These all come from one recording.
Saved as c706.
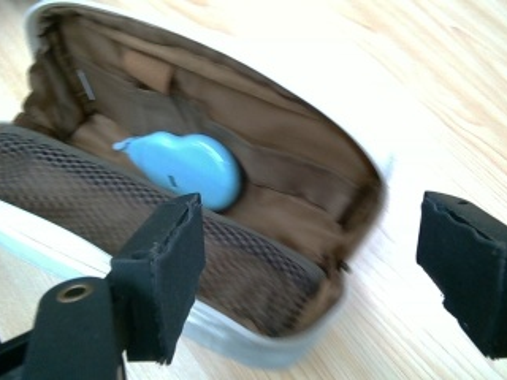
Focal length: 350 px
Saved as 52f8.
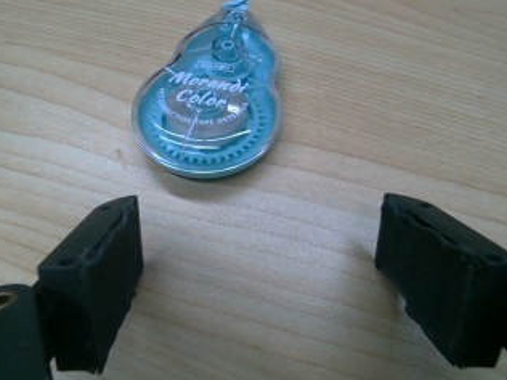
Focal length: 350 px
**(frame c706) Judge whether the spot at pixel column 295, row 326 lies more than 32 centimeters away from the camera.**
Nope.

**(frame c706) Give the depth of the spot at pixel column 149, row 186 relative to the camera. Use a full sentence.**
The image puts the spot at pixel column 149, row 186 at a depth of 18.8 centimeters.

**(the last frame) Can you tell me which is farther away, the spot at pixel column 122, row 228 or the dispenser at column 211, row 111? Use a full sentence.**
Seen from the camera, of the spot at pixel column 122, row 228 and the dispenser at column 211, row 111 the further one is the dispenser at column 211, row 111.

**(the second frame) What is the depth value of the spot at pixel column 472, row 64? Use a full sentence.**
Measured from the camera, the spot at pixel column 472, row 64 is 15.8 centimeters away.

